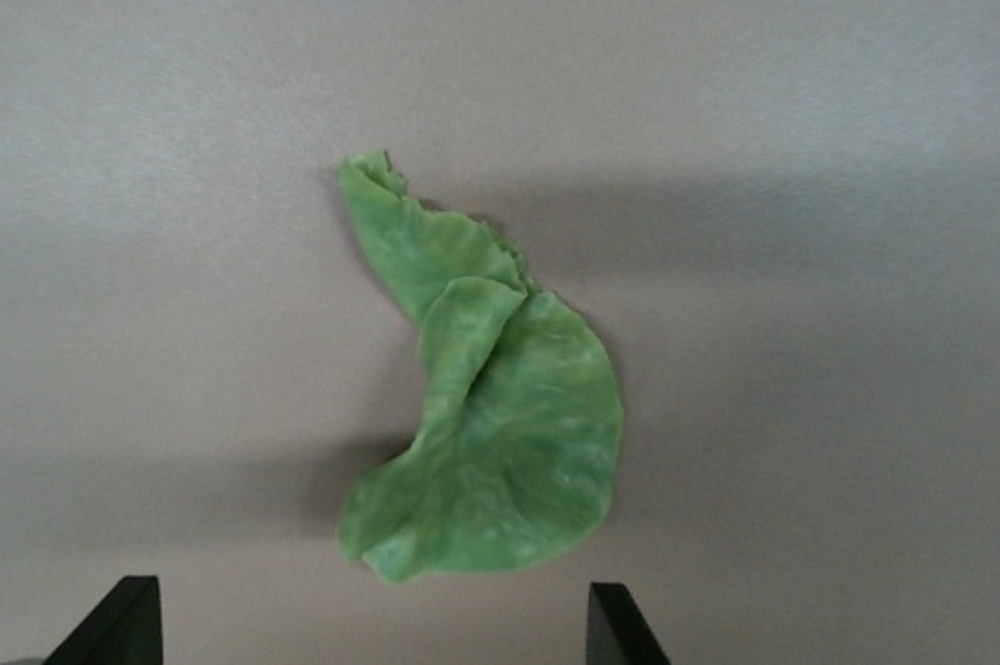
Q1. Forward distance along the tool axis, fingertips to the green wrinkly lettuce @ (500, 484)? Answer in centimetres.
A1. 8.3

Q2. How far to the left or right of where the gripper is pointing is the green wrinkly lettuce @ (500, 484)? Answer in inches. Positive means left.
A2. -1.5

